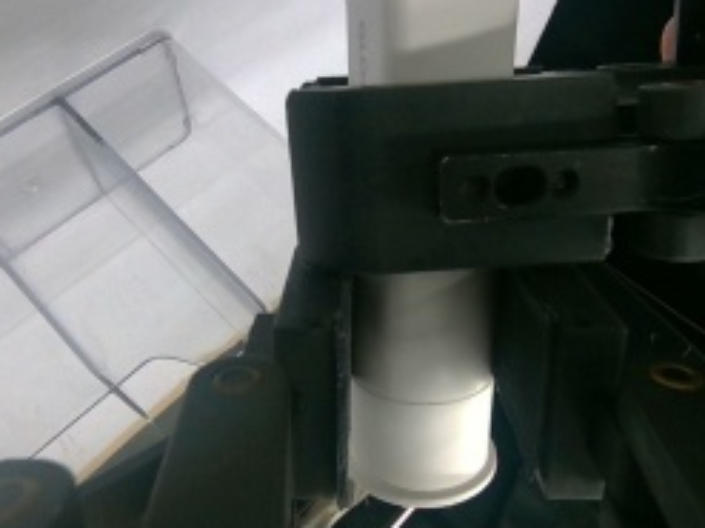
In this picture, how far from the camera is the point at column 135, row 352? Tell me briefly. Roughly 15.5 cm.
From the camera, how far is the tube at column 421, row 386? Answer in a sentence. The depth is 9.1 cm.
